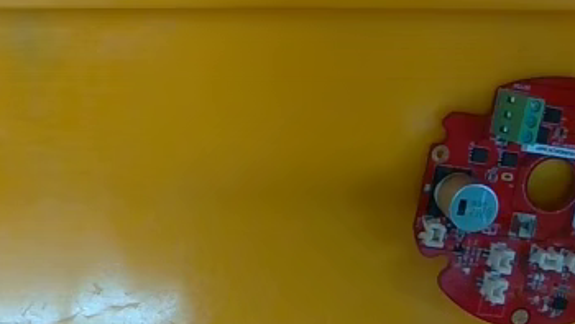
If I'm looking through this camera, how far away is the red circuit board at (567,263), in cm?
I'd say 22.6 centimeters.
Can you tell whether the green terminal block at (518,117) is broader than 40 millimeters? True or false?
False
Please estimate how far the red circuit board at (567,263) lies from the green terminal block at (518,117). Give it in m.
Somewhere around 0.057 meters.
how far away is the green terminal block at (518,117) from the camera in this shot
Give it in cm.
It's 21.6 centimeters away.
